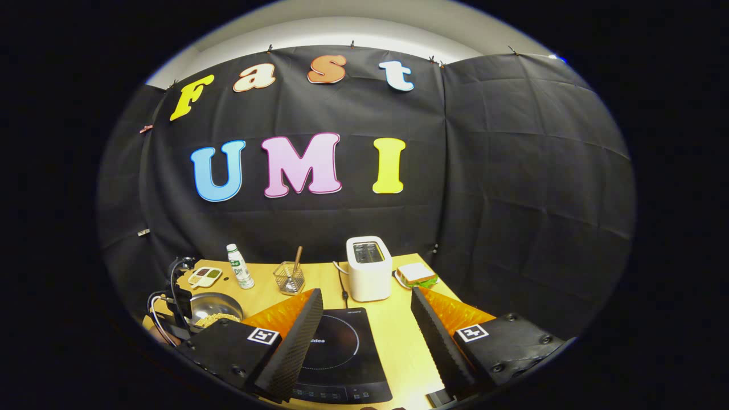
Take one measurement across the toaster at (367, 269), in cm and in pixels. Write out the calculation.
Real size ≈ 12.5 cm
Edges: (348, 269), (392, 269)
Size in pixels = 392 - 348 = 44 px
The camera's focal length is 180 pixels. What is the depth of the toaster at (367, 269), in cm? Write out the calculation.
Distance from the camera = focal length * real size / size in pixels = 180 * 12.5 / 44 = 51.1 cm
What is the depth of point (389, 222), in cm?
101.2
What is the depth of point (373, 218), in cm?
98.1
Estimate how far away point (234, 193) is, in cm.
74.3
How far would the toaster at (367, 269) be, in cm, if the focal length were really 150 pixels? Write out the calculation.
Distance from the camera = focal length * real size / size in pixels = 150 * 12.5 / 44 = 42.6 cm
